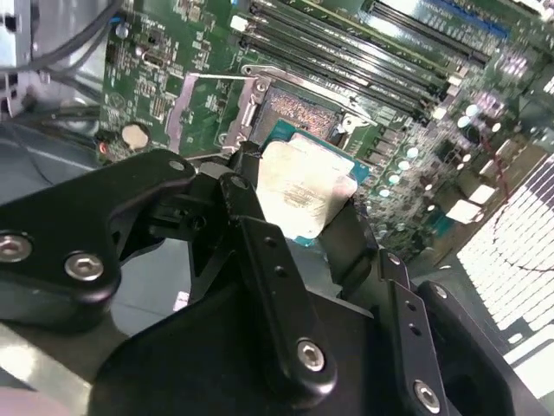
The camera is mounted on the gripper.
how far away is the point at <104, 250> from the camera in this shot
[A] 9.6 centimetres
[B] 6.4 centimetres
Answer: B
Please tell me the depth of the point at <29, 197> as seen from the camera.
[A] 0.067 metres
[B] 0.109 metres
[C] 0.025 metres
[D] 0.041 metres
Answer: A
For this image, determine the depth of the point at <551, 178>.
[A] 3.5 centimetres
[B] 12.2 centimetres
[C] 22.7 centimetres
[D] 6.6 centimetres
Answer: C
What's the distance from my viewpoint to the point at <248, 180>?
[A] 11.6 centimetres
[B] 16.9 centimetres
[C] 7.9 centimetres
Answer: A
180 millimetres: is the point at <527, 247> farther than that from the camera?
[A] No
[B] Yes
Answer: B
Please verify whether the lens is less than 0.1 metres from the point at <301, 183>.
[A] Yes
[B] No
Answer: B
